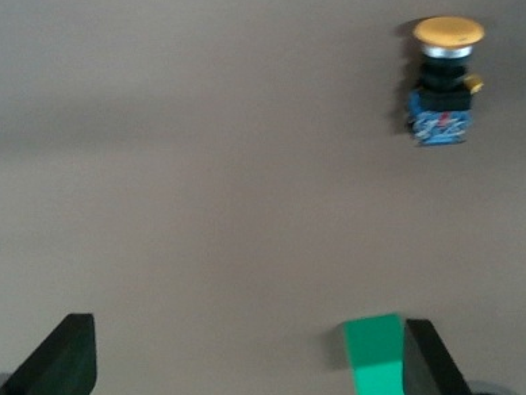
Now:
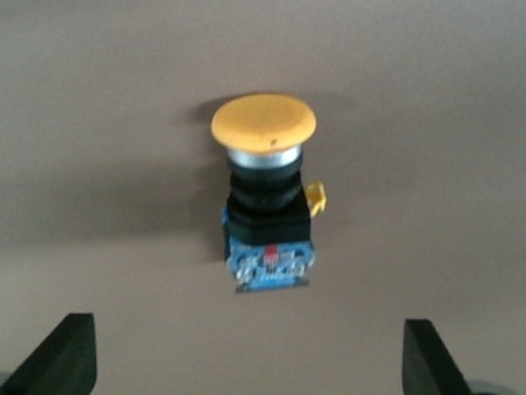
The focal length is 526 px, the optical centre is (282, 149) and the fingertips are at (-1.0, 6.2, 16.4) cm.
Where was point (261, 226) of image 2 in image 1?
[442, 98]
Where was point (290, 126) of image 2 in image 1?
[468, 32]
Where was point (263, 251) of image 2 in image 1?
[439, 116]
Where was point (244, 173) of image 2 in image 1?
[434, 61]
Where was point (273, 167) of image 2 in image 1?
[454, 57]
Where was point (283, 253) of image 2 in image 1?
[452, 118]
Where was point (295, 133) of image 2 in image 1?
[472, 36]
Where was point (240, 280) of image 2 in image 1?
[421, 137]
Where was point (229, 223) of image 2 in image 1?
[416, 100]
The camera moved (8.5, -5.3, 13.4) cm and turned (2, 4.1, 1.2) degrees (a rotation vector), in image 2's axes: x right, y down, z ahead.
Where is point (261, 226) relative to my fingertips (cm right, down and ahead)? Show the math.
In image 1: (442, 98)
Lens distortion: small
Without the rotation = (442, 98) rotated by (-2, -4.1, -1.2) degrees = (400, 114)
Shift in x = 400 - 261 = 139 px
Pixels from centre = 400 - 282 = 118 px
Depth = (focal length * move right - pixels from centre * move ahead) / shift = (526 * 8.5 - 118 * 13.4) / 139 = (4471 - 1581.2) / 139 = 2889.8 / 139 = 20.8 cm
Right of the camera = (x - centre x) * depth / focal length = (261 - 282) * 20.8 / 526 = -0.8 cm
Down from the camera = (y - centre y) * depth / focal length = (226 - 149) * 20.8 / 526 = 3.0 cm
Offset = (right, down, depth) - fingertips = (-0.8, 3.0, 20.8) - (-1.0, 6.2, 16.4) = (0.2, -3.2, 4.4) cm
If I closed now, would that point be between the fingertips? no
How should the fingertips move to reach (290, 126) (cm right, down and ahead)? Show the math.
In image 1: (468, 32)
Lens distortion: small
Without the rotation = (468, 32) rotated by (-2, -4.1, -1.2) degrees = (423, 50)
Shift in x = 423 - 290 = 133 px
Pixels from centre = 423 - 282 = 141 px
Depth = (focal length * move right - pixels from centre * move ahead) / shift = (526 * 8.5 - 141 * 13.4) / 133 = (4471 - 1889.4) / 133 = 2581.6 / 133 = 19.4 cm
Right of the camera = (x - centre x) * depth / focal length = (290 - 282) * 19.4 / 526 = 0.3 cm
Down from the camera = (y - centre y) * depth / focal length = (126 - 149) * 19.4 / 526 = -0.8 cm
Offset = (right, down, depth) - fingertips = (0.3, -0.8, 19.4) - (-1.0, 6.2, 16.4) = (1.3, -7.0, 3.0) cm
If I closed now, would that point be between the fingertips? no
